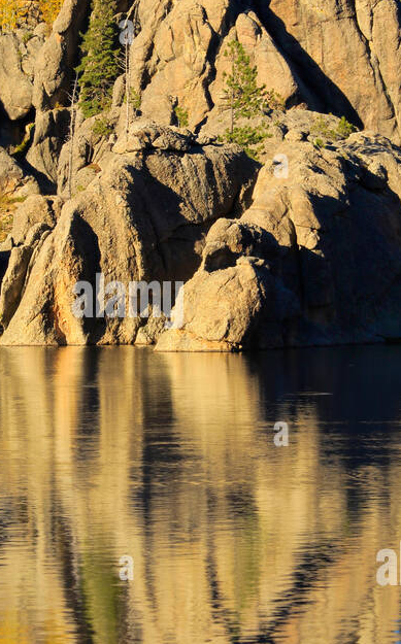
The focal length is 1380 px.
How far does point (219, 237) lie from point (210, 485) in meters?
42.8

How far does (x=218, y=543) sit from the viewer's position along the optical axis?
55.9 ft

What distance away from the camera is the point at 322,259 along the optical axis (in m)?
69.4

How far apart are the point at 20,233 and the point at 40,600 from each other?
62.2m

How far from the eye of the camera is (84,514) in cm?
1916

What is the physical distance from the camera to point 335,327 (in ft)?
232

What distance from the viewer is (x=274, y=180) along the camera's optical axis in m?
72.7

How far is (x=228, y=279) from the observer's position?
204 feet

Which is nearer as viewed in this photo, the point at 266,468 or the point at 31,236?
the point at 266,468

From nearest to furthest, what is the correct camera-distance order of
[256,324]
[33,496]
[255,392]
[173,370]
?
[33,496] < [255,392] < [173,370] < [256,324]

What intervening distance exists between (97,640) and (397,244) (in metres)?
63.8

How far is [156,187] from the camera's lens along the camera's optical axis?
7157 cm

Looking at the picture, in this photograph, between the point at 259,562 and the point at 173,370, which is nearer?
the point at 259,562

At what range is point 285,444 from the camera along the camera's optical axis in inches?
1085

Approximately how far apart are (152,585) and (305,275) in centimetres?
5482

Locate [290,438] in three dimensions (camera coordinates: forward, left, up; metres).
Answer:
(28.66, -1.85, -2.41)

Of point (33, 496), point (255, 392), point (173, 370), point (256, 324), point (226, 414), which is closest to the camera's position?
point (33, 496)

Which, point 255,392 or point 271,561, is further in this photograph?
point 255,392

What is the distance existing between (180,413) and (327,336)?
36.2m

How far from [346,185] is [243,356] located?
16.2 m

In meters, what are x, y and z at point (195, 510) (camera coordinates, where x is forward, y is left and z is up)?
(19.60, 0.07, -2.68)

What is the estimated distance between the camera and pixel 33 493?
69.9ft

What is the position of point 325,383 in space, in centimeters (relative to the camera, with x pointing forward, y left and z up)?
(4418, -396, -197)
